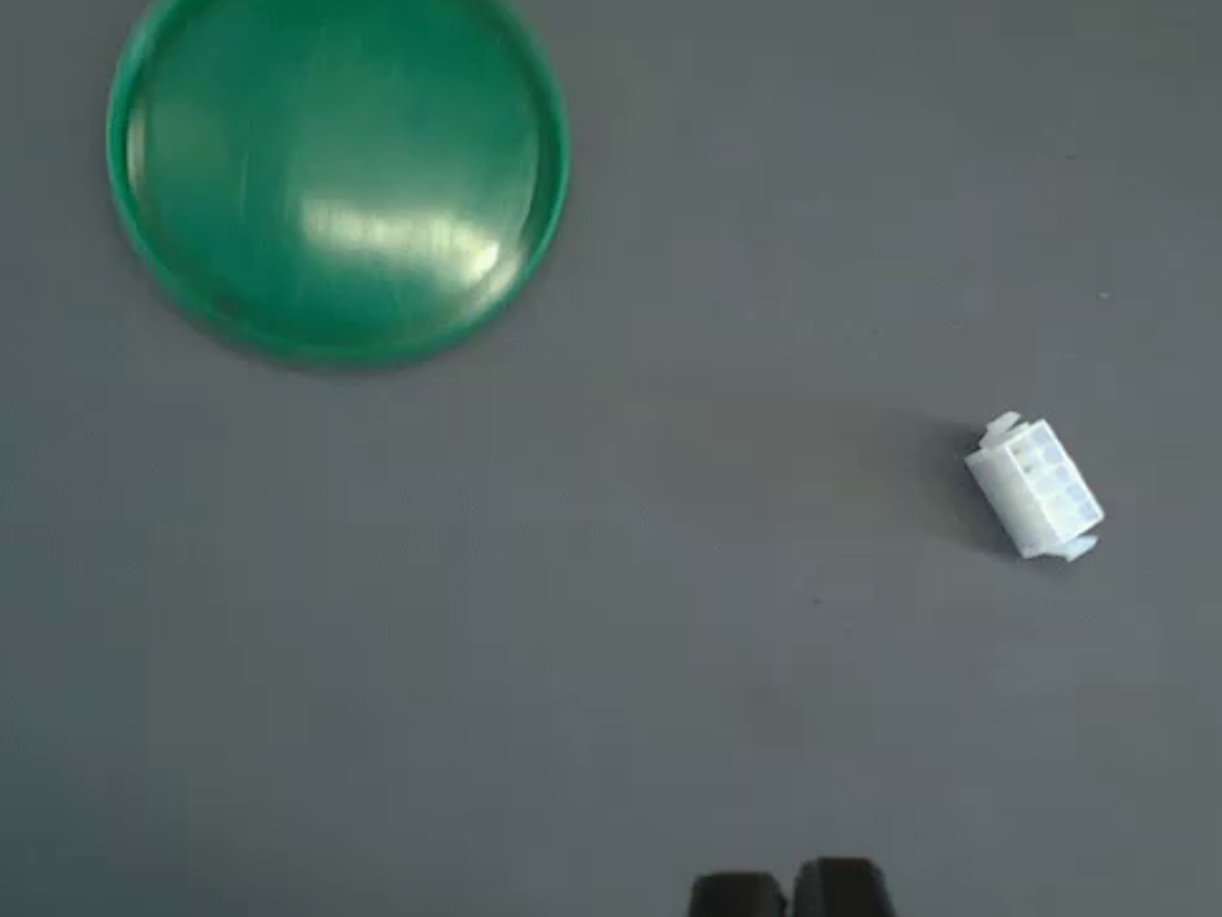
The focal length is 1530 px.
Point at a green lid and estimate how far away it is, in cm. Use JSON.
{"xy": [334, 152], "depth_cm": 30.4}
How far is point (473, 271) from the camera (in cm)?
30.5
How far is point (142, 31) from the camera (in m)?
0.30
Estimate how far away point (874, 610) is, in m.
0.31
